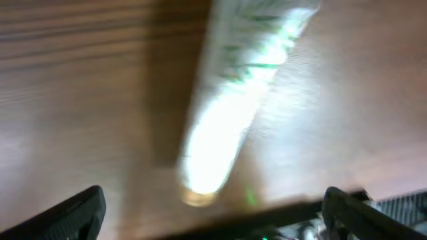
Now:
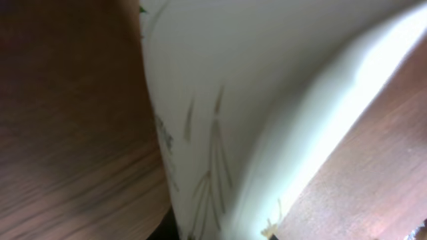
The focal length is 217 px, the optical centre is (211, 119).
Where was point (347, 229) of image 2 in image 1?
[353, 158]
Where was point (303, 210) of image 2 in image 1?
[337, 116]
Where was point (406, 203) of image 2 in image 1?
[406, 165]
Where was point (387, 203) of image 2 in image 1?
[393, 155]
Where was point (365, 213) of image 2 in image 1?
[373, 152]
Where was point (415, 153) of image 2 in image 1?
out of view
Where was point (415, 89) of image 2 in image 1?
out of view
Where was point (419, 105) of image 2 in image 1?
out of view
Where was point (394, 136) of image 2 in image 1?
out of view
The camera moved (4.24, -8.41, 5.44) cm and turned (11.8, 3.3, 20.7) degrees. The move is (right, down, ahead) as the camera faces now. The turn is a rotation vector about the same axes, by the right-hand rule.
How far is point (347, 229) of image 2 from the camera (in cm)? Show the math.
In image 1: (353, 158)
Lens distortion: small
Without the rotation = (353, 158) rotated by (-11.8, -3.3, -20.7) degrees = (353, 151)
Shift in y = 151 − 229 = -78 px
Pixels from centre = 151 − 119 = 32 px
Depth = (focal length × move down − pixels from centre × move ahead) / shift = (217 × (-8.41) − 32 × 5.44) / (-78) = (-1824.97 − 174.08) / (-78) = -1999.05 / (-78) = 25.6 cm
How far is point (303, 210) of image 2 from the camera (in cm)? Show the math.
In image 1: (337, 116)
Lens distortion: small
Without the rotation = (337, 116) rotated by (-11.8, -3.3, -20.7) degrees = (320, 118)
Shift in y = 118 − 210 = -92 px
Pixels from centre = 118 − 119 = -1 px
Depth = (focal length × move down − pixels from centre × move ahead) / shift = (217 × (-8.41) − (-1) × 5.44) / (-92) = (-1824.97 − (-5.44)) / (-92) = -1819.53 / (-92) = 19.8 cm
